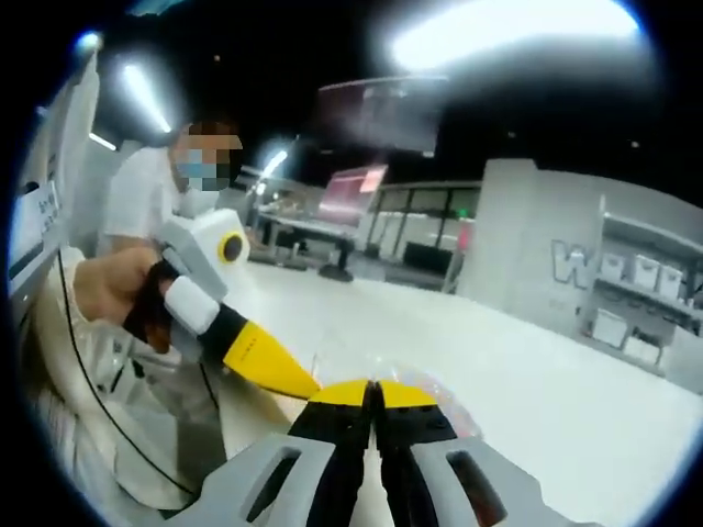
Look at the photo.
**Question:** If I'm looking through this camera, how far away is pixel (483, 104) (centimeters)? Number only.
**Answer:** 192

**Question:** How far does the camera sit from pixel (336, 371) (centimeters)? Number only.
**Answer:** 19

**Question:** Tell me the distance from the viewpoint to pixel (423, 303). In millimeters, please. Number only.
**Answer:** 657

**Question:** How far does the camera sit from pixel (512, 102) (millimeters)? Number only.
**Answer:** 1639

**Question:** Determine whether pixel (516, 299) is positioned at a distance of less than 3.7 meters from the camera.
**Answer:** Yes

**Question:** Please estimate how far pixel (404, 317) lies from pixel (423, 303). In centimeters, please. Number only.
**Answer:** 23

